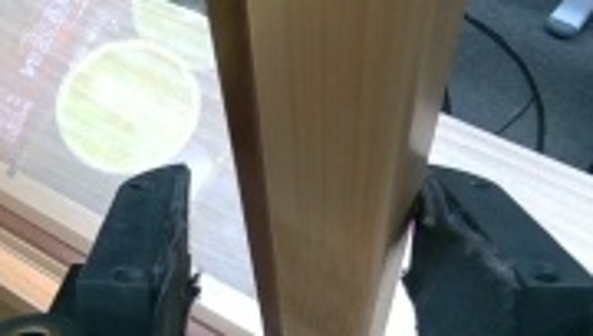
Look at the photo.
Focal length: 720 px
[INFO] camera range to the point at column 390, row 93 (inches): 3
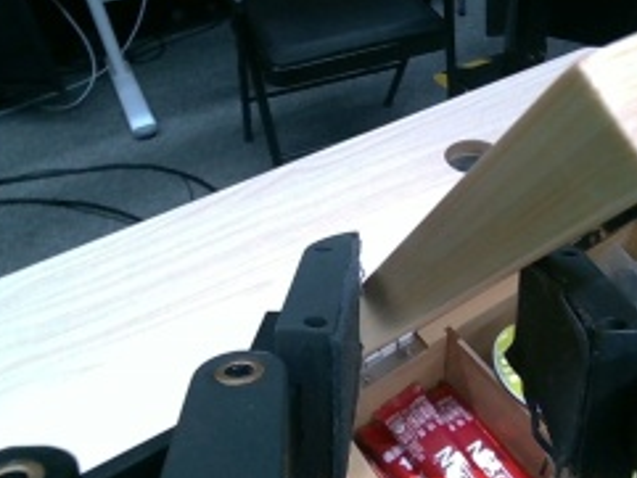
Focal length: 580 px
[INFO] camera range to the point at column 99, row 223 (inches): 57
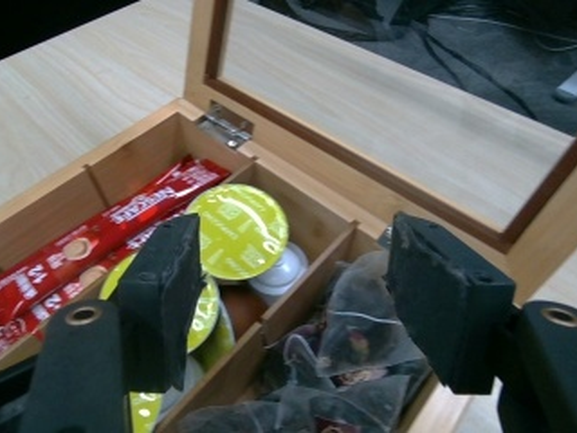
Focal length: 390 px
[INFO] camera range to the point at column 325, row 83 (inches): 16
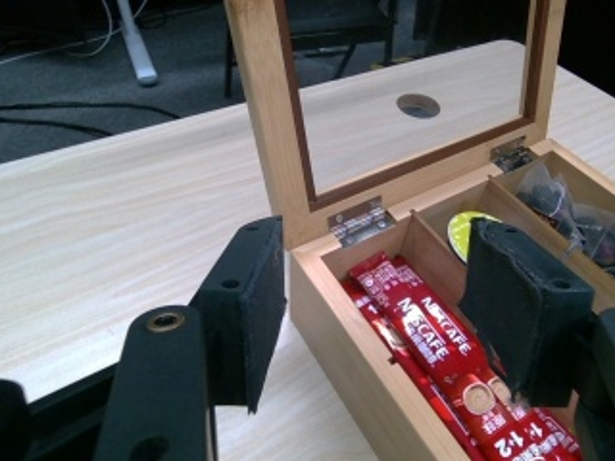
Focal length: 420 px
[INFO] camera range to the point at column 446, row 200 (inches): 10
